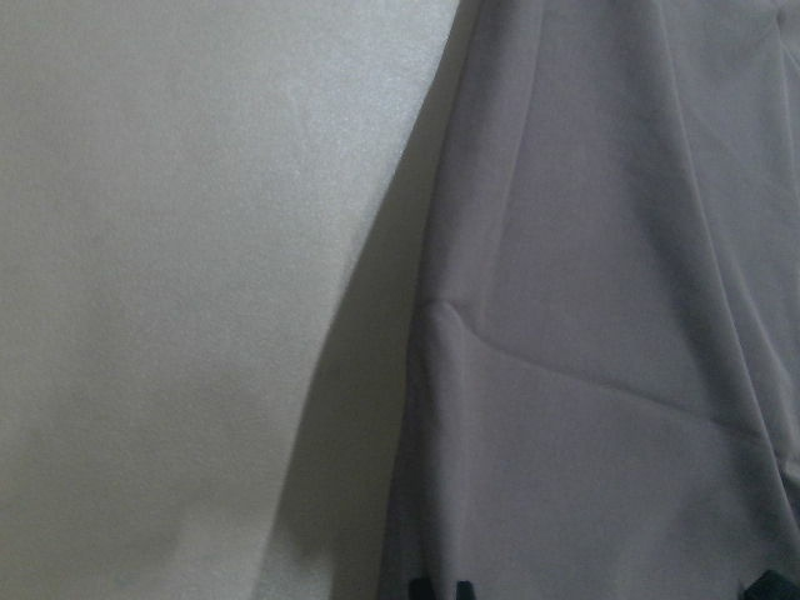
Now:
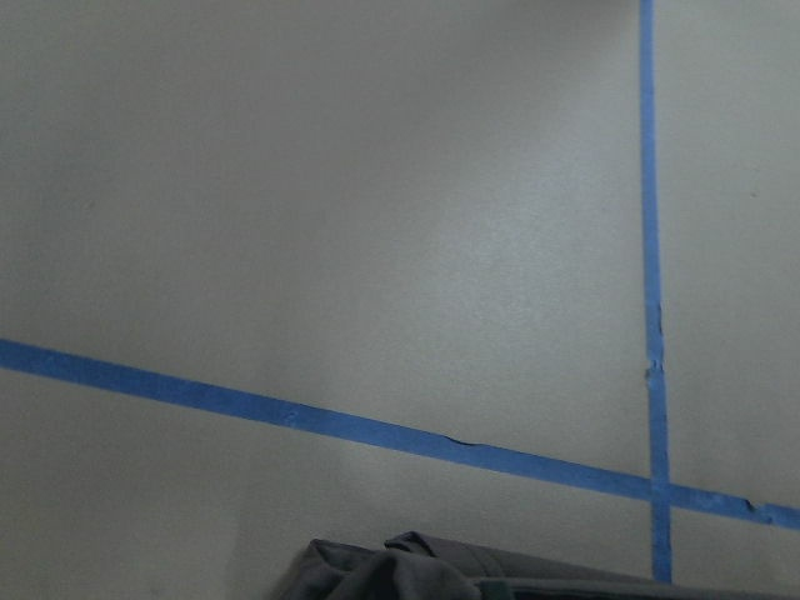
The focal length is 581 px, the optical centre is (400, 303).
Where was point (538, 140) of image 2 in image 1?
out of view
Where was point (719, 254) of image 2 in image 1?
out of view
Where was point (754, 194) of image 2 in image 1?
out of view
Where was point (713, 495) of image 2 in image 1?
out of view
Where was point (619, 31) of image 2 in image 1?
out of view
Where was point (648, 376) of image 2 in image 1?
out of view
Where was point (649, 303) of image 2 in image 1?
out of view
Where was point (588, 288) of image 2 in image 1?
out of view
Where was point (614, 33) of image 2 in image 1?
out of view
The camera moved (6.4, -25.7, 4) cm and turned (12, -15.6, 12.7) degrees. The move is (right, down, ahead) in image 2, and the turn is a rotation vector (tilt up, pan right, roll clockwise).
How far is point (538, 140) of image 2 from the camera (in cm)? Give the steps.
In image 1: out of view, so can't triangulate
Depth ≈ 31.6 cm
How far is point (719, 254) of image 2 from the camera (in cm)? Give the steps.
In image 1: out of view, so can't triangulate
Depth ≈ 32.3 cm
